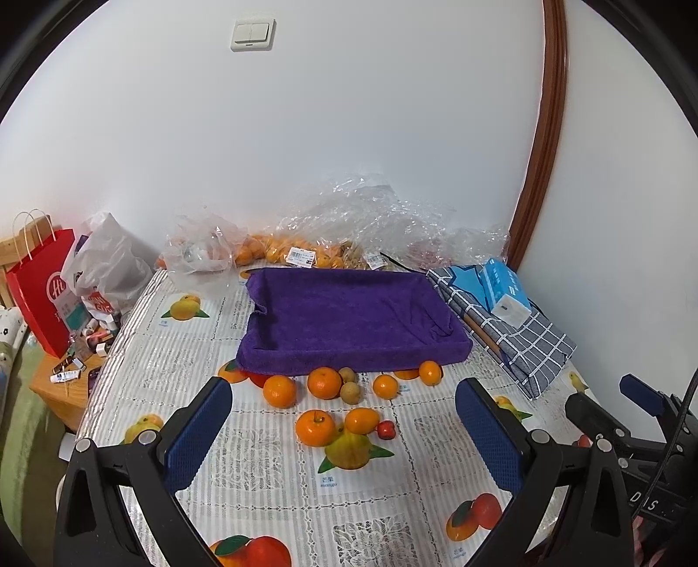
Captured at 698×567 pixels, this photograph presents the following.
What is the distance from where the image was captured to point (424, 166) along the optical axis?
1.906 ft

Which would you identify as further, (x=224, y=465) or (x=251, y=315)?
(x=251, y=315)

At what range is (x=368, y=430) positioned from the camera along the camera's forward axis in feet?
0.920

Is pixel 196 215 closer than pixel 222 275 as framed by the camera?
No

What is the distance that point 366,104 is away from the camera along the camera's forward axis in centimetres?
47.7

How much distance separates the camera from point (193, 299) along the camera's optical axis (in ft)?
1.393

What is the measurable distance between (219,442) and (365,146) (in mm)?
619

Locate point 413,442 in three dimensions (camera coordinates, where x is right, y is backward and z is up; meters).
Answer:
(0.083, -0.285, -0.169)

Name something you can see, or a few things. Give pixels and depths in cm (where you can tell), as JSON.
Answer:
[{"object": "small red fruit", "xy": [385, 430], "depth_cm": 27.9}, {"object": "stemmed orange", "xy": [315, 428], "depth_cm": 25.5}, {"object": "bench", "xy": [262, 471], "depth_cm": 23.0}, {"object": "purple tray", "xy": [349, 318], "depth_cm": 45.1}, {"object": "red paper bag", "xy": [42, 283]}, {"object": "oval orange fruit", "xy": [361, 420], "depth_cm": 28.1}]

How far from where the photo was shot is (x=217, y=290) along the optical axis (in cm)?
45.8

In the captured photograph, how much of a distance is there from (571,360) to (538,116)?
2.285 feet

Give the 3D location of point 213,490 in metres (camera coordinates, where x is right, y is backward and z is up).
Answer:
(-0.134, -0.199, -0.192)

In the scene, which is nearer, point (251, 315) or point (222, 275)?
point (251, 315)

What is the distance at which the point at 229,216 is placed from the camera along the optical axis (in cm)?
57.6

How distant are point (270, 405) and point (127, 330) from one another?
0.935 ft

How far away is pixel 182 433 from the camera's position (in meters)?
0.065

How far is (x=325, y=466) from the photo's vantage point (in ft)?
0.815

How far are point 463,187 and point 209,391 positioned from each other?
2.412 feet
